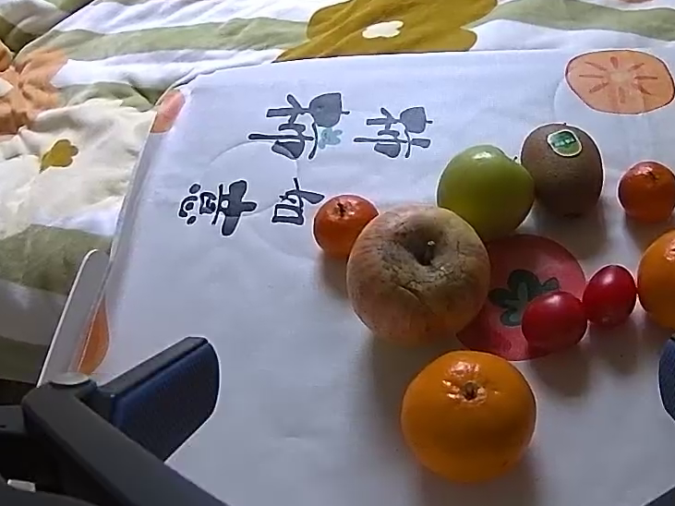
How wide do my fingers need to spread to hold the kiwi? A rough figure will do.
4 centimeters
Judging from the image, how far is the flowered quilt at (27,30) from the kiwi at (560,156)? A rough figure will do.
99 centimeters
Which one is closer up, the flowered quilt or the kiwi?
the kiwi
